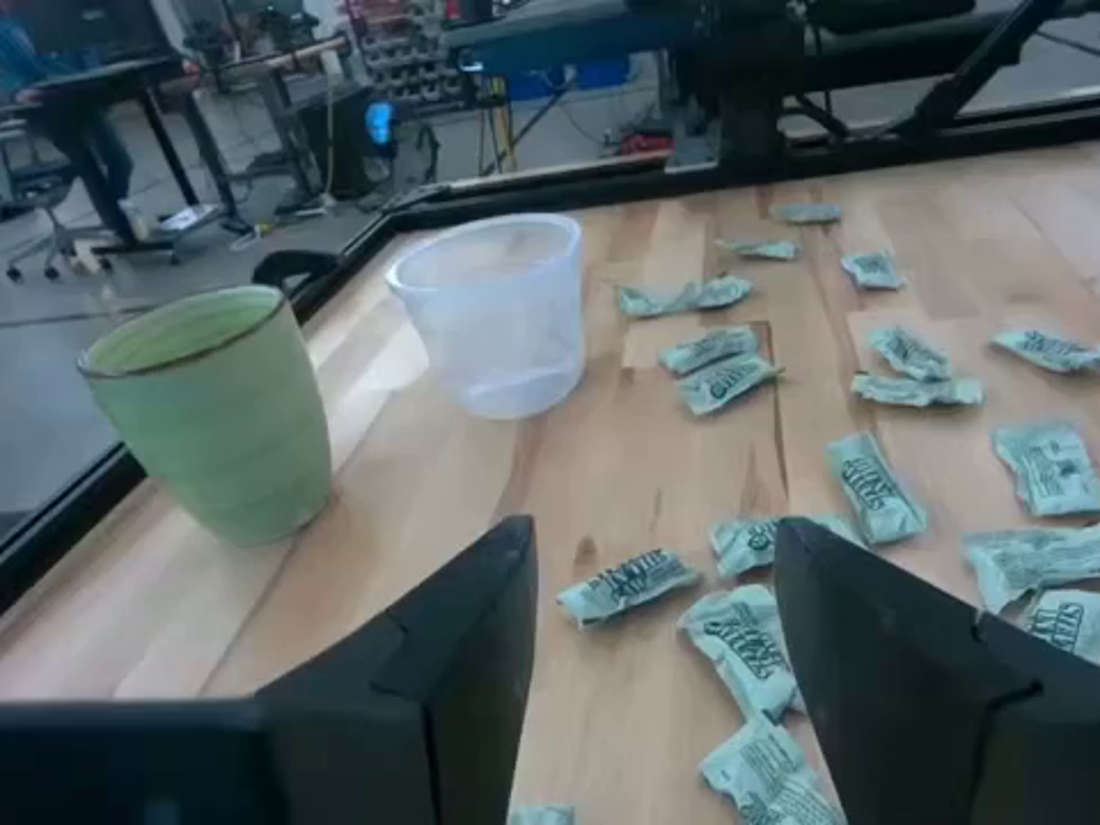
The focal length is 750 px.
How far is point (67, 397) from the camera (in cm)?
225.3
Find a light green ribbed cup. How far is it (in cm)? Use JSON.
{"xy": [200, 374], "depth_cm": 26.4}
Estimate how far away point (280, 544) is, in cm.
29.5
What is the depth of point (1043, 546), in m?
0.218
